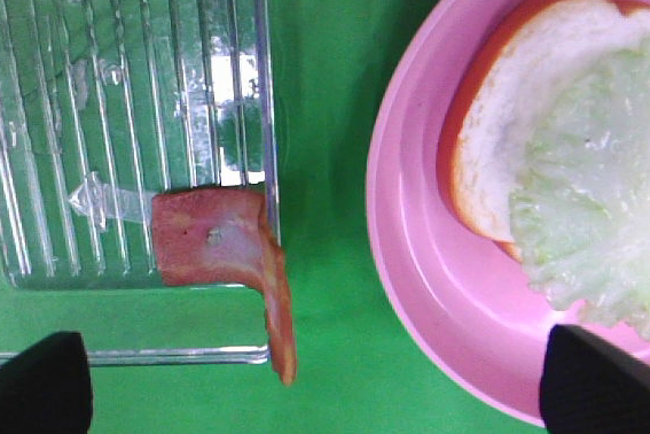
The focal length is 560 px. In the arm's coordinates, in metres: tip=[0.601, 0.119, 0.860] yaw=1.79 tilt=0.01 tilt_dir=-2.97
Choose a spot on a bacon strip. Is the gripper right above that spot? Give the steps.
Bacon strip: at (221, 238)
Going straight down, the gripper lands at: (310, 191)
Offset right in the image ≈ -0.037 m
Offset up in the image ≈ -0.020 m
Image right, in the arm's axes = (cos(yaw), sin(yaw)) = (cos(1.79), sin(1.79)) = (-0.217, 0.976)
Image up, in the arm's axes = (-sin(yaw), cos(yaw)) = (-0.976, -0.217)
Move = offset right × image right + offset up × image up = -0.037 × (-0.217, 0.976) + (-0.020) × (-0.976, -0.217) = (0.028, -0.032) m
Goal = tip + move = (0.601, 0.119) + (0.028, -0.032) = (0.629, 0.087) m
Length of the move = √(0.028² + (-0.032)²) = 0.043 m
Lined up (within 0.02 m)? 0.043 ≥ 0.02, so no
